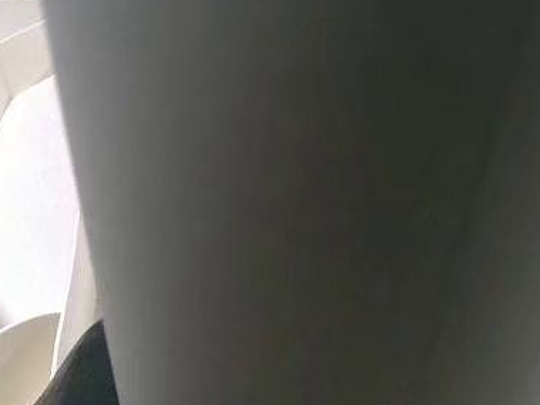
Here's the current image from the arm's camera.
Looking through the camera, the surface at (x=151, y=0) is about 44 mm away.
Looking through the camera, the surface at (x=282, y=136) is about 46 mm away.
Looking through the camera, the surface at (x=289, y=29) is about 43 mm away.
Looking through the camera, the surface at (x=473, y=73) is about 44 mm away.
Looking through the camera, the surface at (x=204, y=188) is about 48 mm away.
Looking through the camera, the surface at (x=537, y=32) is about 44 mm away.
